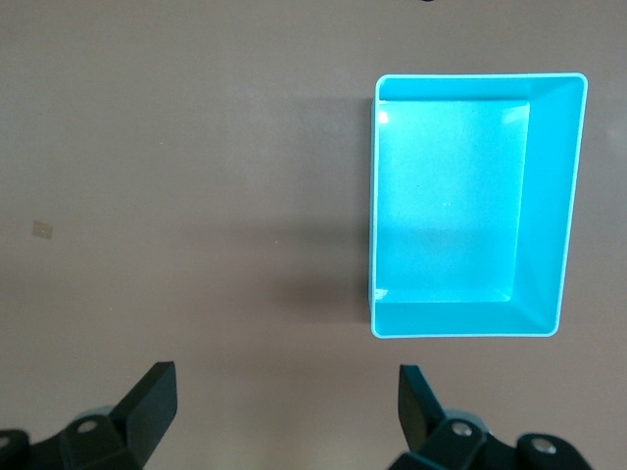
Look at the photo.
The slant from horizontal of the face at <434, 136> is 1 degree.
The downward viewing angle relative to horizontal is 80 degrees.
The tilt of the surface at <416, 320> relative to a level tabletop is 88 degrees.
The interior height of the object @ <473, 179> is 9 cm.
